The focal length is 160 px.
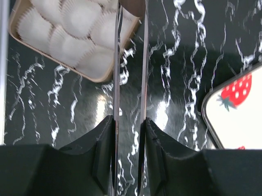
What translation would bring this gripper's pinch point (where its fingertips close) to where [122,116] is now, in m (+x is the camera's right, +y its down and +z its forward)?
(-0.018, 0.016, 0.192)

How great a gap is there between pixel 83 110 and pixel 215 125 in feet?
0.93

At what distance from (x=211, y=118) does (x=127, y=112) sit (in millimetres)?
175

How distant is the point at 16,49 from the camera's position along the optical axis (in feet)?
1.06

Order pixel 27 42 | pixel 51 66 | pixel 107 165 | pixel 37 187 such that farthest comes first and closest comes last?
1. pixel 51 66
2. pixel 27 42
3. pixel 107 165
4. pixel 37 187

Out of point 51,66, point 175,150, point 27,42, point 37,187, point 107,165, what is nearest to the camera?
point 37,187

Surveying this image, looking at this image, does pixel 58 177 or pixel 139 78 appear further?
pixel 139 78

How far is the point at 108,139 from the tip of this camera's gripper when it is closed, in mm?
38

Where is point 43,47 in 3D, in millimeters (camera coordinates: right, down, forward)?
(-160, -95, 287)

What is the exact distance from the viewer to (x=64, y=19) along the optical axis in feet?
0.94

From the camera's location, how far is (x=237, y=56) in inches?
12.77

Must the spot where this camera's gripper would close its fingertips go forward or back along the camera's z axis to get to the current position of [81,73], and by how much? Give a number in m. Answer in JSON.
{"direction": "forward", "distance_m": 0.152}

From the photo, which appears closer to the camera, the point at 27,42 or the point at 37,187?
the point at 37,187

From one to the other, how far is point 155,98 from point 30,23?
0.905 ft

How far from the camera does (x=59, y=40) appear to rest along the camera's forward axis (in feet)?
0.98

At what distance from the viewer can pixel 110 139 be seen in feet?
0.44

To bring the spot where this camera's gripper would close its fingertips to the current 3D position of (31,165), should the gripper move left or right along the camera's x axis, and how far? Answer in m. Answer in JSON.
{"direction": "left", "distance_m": 0.019}

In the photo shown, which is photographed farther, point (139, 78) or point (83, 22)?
point (139, 78)

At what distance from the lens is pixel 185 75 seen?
330 mm

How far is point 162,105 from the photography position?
33.8cm

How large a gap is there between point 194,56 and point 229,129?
0.17m

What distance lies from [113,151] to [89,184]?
68 mm

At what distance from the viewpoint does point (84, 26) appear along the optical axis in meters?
0.29

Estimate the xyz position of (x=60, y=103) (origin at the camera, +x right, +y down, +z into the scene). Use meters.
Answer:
(-0.150, 0.008, 0.338)

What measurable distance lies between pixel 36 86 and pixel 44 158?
34.9 cm

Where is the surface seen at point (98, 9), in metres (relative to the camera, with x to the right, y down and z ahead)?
(-0.060, -0.162, 0.285)

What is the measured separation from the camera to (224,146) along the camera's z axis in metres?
0.34
